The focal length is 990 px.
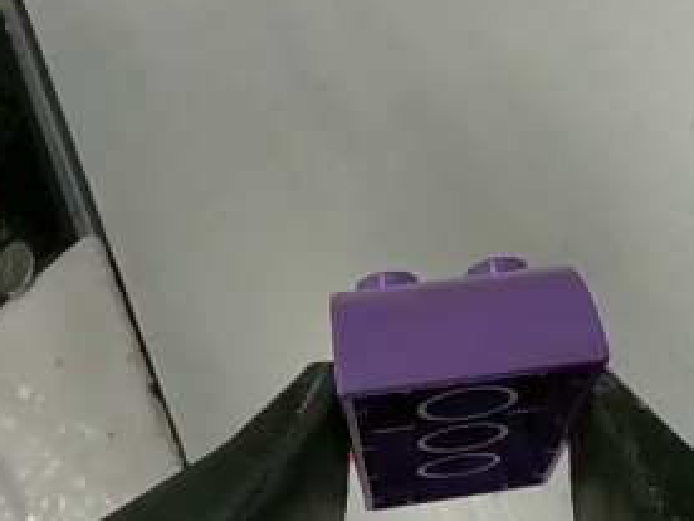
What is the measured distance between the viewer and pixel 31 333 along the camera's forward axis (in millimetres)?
526

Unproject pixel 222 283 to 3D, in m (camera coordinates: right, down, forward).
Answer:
(-0.056, 0.010, 0.466)

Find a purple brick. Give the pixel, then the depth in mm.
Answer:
[468,343], 129 mm

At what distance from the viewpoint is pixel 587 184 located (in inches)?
14.86

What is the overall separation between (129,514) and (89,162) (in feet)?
1.534

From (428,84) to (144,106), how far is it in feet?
0.558

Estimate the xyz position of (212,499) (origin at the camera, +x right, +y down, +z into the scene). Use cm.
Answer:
(-1.2, 2.3, 9.6)

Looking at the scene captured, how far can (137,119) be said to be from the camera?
52.9cm

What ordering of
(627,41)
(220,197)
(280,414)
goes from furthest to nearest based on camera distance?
1. (220,197)
2. (627,41)
3. (280,414)

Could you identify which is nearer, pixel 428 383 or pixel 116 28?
pixel 428 383

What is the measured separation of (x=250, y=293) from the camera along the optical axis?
1.492ft

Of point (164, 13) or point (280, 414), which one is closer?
point (280, 414)

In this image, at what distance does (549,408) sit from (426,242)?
27.0 cm

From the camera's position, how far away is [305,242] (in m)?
0.446

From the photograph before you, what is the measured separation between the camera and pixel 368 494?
16.1 centimetres

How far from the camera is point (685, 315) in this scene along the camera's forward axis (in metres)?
0.342

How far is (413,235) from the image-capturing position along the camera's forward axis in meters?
0.415

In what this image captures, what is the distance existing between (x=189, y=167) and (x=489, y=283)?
1.243 ft
